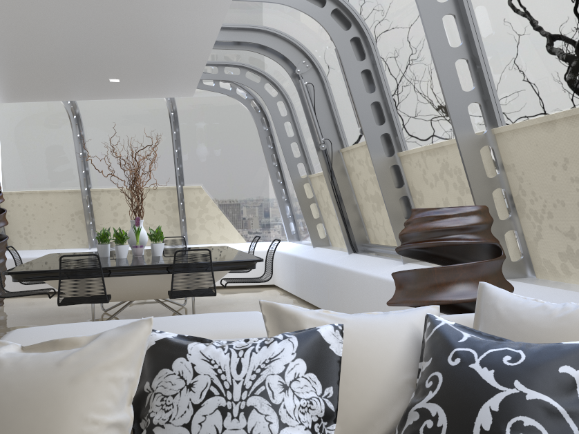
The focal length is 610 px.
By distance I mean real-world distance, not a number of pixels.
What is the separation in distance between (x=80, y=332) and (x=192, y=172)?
8333 mm

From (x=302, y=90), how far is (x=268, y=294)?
11.5ft

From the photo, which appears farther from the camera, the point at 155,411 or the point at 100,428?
the point at 155,411

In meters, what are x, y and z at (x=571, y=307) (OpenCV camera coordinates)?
(0.81, 0.26, 1.73)

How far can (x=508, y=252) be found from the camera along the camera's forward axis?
4.08m

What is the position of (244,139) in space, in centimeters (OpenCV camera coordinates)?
(-74, -127, 1008)

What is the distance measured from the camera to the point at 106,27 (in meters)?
5.45

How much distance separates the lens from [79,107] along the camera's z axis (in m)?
9.84

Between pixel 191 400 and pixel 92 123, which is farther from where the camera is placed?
pixel 92 123

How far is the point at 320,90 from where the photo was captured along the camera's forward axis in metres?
6.89

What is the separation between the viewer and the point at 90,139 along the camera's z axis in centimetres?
1009

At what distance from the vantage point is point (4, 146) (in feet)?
33.2

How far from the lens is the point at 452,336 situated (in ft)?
5.38

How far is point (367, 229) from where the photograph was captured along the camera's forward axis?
693 centimetres

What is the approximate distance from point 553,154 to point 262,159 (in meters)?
6.97

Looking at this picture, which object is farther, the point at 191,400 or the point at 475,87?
the point at 475,87

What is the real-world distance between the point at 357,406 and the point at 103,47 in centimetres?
534

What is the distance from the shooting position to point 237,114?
32.6 ft

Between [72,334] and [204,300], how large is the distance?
22.5 feet

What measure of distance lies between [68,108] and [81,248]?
2421 mm

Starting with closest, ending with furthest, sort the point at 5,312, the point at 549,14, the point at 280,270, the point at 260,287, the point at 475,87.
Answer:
the point at 549,14 < the point at 475,87 < the point at 5,312 < the point at 280,270 < the point at 260,287

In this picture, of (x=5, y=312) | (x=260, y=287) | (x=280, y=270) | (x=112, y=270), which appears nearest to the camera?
(x=112, y=270)

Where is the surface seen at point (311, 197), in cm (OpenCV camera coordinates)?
(31, -27, 858)
